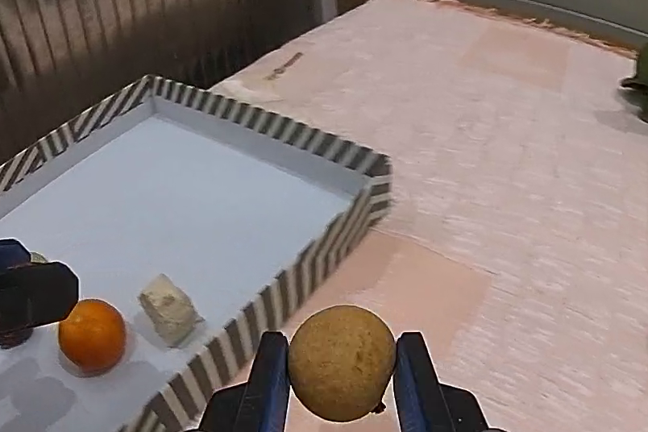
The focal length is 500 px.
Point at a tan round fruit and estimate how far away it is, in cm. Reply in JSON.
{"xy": [343, 350], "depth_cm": 10.8}
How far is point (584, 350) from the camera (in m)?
0.220
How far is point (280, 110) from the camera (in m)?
0.394
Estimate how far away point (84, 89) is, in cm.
46.6
